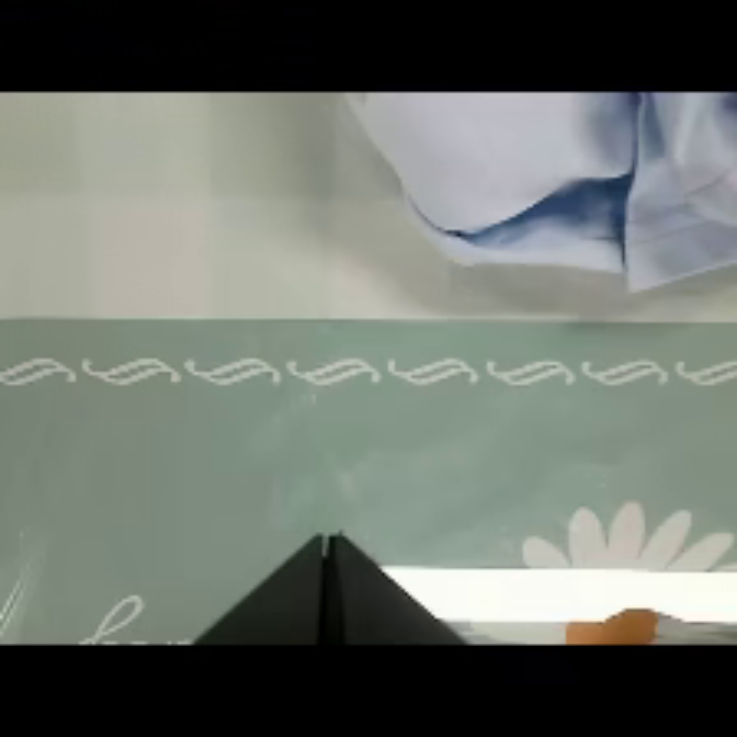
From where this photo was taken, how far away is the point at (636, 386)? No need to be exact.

Somewhere near 12 inches.

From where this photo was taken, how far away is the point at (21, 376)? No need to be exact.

Somewhere near 11 inches.

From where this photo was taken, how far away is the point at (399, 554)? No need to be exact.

Somewhere near 13 inches.

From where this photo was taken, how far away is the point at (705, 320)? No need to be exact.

Somewhere near 12 inches.

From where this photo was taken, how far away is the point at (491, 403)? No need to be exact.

Somewhere near 12 inches.

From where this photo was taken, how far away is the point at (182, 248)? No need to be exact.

Somewhere near 10 inches.

